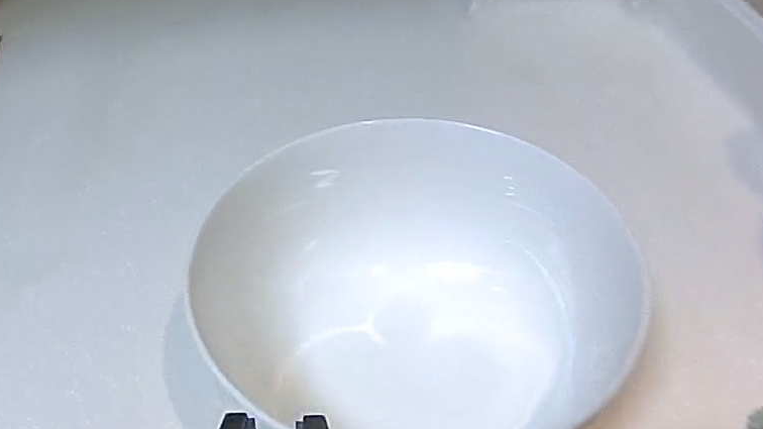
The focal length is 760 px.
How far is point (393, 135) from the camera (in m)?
0.292
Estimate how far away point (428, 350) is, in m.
0.288
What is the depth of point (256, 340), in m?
0.276
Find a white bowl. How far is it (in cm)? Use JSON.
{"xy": [437, 288], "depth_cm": 30.3}
